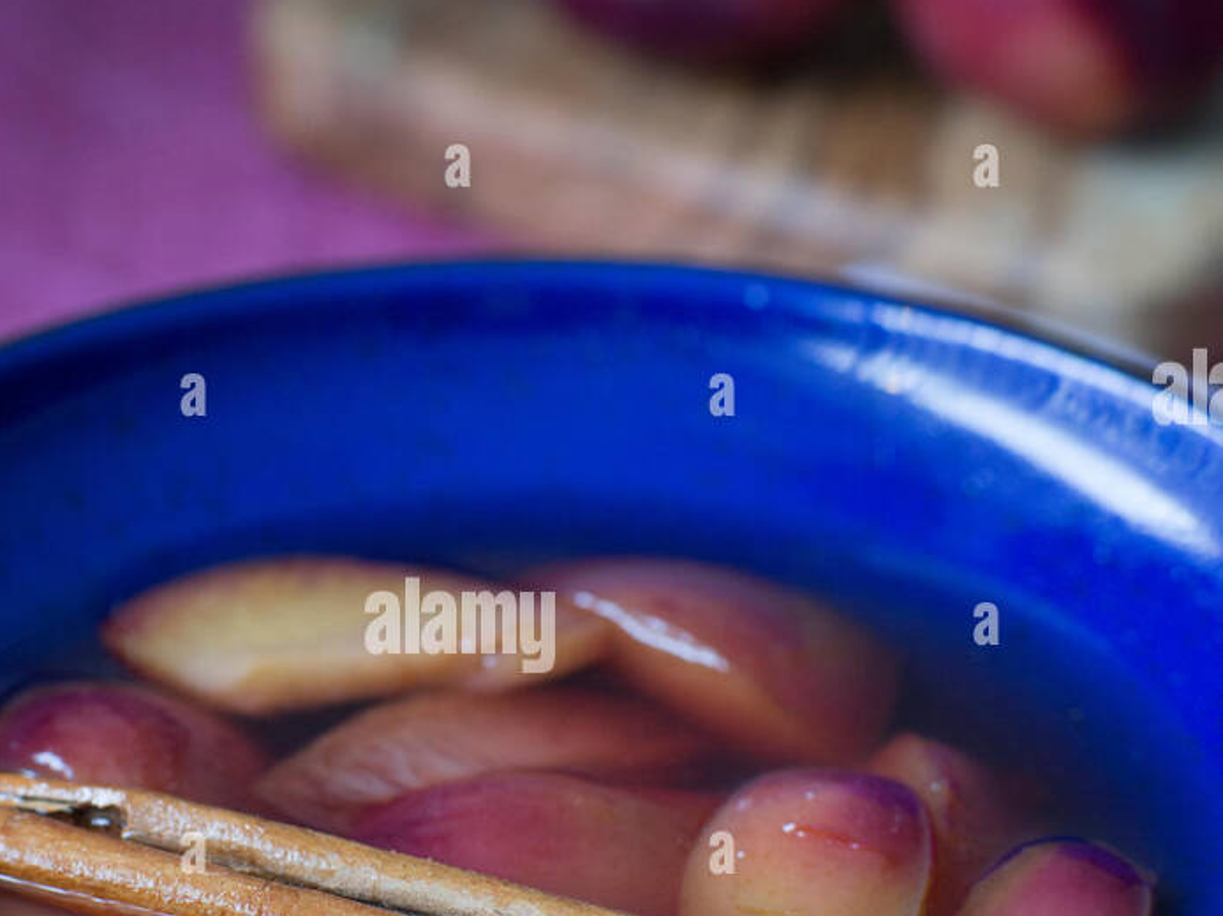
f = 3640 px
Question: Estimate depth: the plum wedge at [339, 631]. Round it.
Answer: 14 in

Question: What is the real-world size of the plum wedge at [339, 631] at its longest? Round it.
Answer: 2 in

